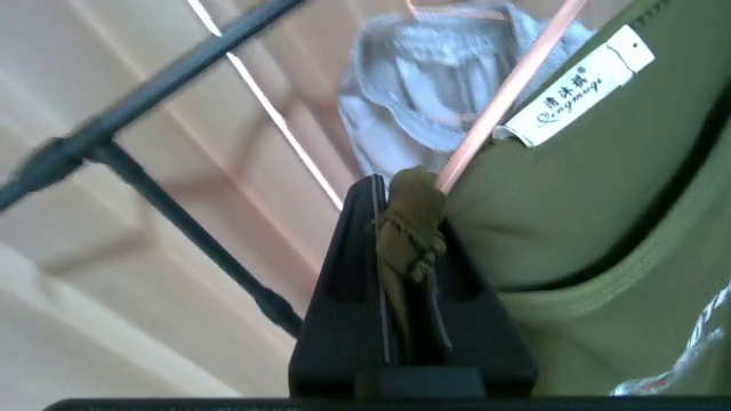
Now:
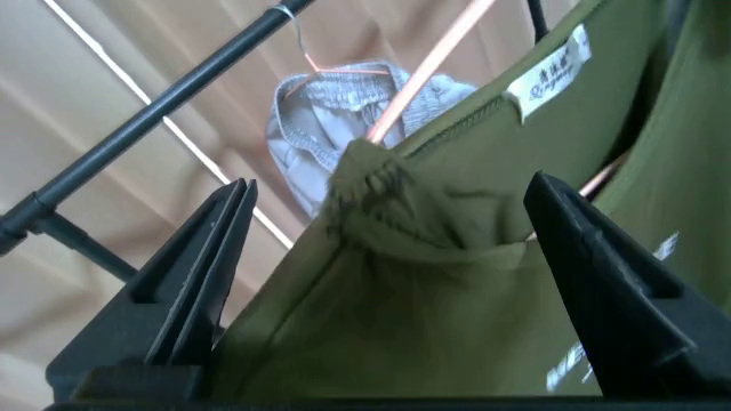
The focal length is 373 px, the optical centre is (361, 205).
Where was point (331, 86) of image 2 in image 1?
[426, 33]
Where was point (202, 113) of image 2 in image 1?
[274, 55]
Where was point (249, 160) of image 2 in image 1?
[316, 115]
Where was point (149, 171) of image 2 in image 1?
[212, 116]
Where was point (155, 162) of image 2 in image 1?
[220, 106]
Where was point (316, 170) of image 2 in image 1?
[389, 135]
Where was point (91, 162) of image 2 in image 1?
[152, 93]
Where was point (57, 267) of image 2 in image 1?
[115, 205]
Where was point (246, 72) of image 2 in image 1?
[324, 17]
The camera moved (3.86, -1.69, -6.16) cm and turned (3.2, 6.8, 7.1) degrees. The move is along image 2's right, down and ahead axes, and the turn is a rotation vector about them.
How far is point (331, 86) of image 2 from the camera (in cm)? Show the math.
In image 1: (426, 33)
Lens distortion: small
With the camera's turn undone = (426, 33) rotated by (-3.2, -6.8, -7.1) degrees = (361, 55)
Disparity in y = 55 - 86 = -31 px
Pixels from centre = 55 - 205 = -150 px
Depth = (focal length * move down - pixels from centre * move ahead) / disparity = (373 * (-1.69) - (-150) * (-6.16)) / (-31) = (-630.37 - 924) / (-31) = -1554.37 / (-31) = 50.1 cm
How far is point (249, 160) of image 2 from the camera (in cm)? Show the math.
In image 1: (316, 115)
Lens distortion: small
With the camera's turn undone = (316, 115) rotated by (-3.2, -6.8, -7.1) degrees = (261, 144)
Disparity in y = 144 - 160 = -16 px
Pixels from centre = 144 - 205 = -61 px
Depth = (focal length * move down - pixels from centre * move ahead) / disparity = (373 * (-1.69) - (-61) * (-6.16)) / (-16) = (-630.37 - 375.76) / (-16) = -1006.13 / (-16) = 62.9 cm
